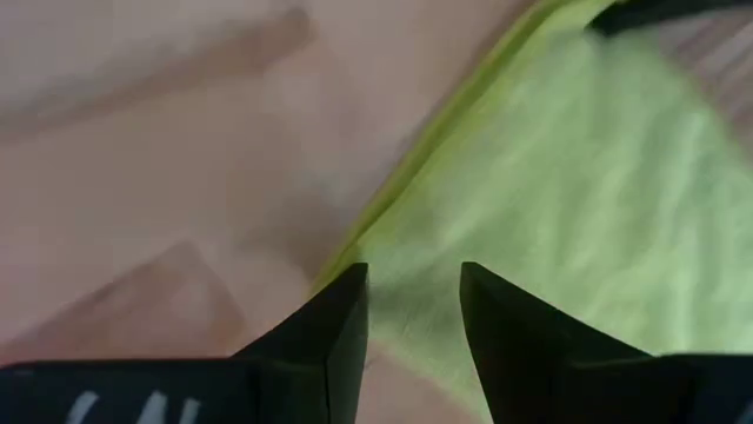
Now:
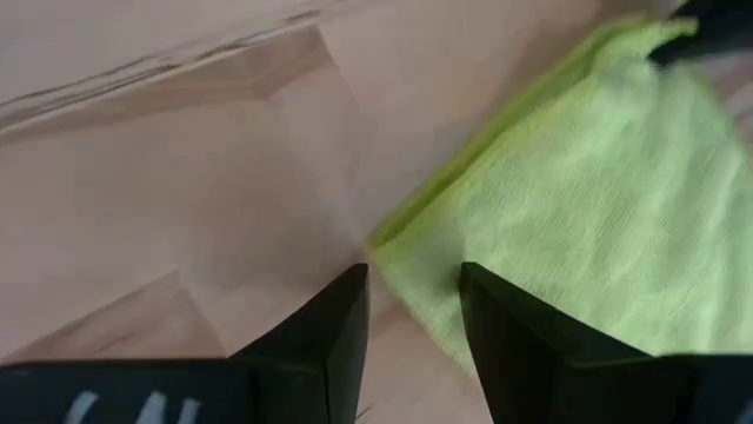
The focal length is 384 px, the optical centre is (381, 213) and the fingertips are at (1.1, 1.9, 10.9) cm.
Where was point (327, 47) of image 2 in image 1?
[314, 24]
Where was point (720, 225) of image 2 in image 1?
[686, 191]
